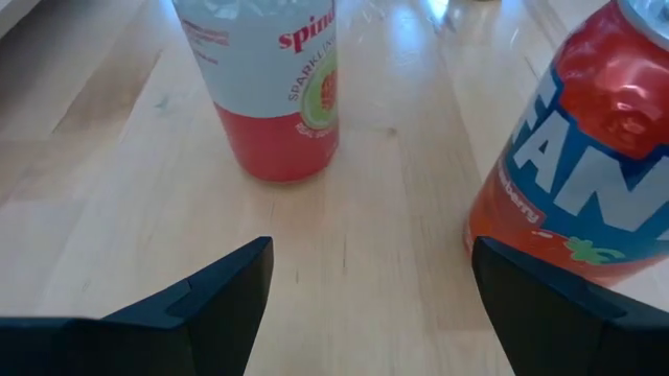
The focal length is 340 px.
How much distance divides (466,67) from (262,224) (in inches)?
8.00

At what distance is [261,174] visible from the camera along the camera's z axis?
0.649 ft

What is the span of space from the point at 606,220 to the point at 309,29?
0.395 ft

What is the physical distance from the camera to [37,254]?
0.18 m

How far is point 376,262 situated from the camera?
17.3cm

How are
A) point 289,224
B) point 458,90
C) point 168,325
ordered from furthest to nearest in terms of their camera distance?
point 458,90, point 289,224, point 168,325

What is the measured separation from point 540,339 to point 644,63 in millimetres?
68

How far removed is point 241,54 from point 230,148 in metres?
0.10

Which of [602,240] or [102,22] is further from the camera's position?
[102,22]

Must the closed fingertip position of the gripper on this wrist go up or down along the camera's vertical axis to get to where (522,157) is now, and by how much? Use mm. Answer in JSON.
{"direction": "up", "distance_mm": 31}

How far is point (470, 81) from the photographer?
257mm

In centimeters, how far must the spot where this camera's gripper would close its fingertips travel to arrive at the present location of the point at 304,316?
6.7

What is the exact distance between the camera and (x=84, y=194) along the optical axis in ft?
0.65

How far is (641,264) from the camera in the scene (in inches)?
4.24

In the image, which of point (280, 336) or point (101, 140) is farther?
point (101, 140)

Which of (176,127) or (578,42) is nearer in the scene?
(578,42)

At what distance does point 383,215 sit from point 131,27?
29.2cm

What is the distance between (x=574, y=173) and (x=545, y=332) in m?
0.05

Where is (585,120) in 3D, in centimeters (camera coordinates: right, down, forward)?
(6.5, -1.9, 8.7)

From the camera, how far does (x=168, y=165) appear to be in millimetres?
211

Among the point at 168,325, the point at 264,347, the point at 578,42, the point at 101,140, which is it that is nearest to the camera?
the point at 168,325

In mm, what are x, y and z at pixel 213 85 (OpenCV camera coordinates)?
(-56, -48, 152)

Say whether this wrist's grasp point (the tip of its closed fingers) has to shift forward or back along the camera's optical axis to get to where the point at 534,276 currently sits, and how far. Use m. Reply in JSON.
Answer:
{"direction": "back", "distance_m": 0.034}

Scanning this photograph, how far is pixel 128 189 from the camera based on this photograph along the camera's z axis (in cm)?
20.0

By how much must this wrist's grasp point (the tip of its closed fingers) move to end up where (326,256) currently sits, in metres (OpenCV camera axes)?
(-0.016, 0.014, 0.065)

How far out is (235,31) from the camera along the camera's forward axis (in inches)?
4.91

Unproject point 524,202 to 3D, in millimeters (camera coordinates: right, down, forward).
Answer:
(65, 4, 117)
